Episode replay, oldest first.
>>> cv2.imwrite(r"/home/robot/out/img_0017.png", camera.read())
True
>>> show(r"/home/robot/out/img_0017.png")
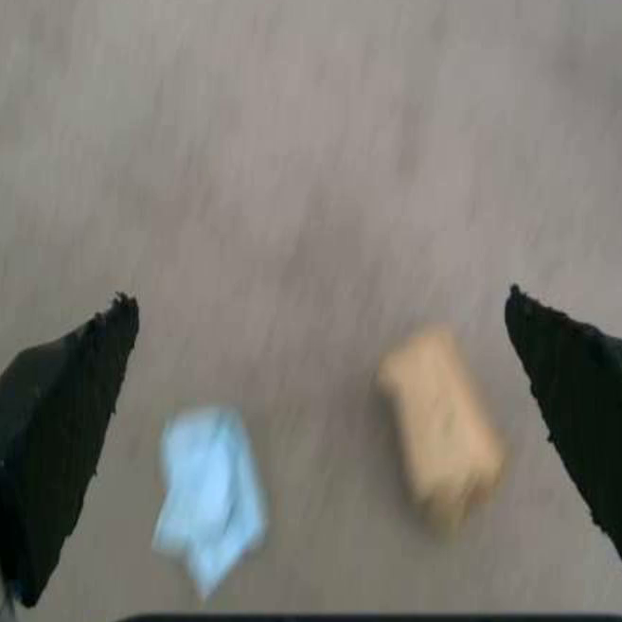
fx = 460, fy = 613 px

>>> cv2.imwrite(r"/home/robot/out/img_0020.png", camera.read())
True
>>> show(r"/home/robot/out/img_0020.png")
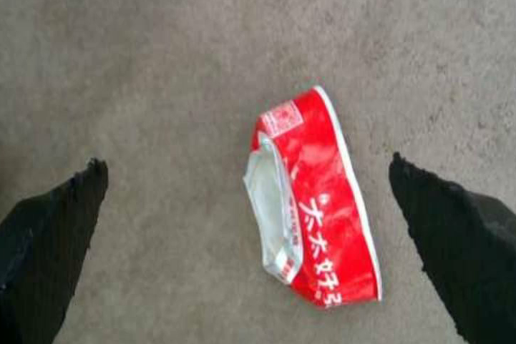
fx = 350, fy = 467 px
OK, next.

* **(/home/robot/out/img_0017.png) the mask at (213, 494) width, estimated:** 108 mm.
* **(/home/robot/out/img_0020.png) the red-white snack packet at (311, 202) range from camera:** 333 mm.
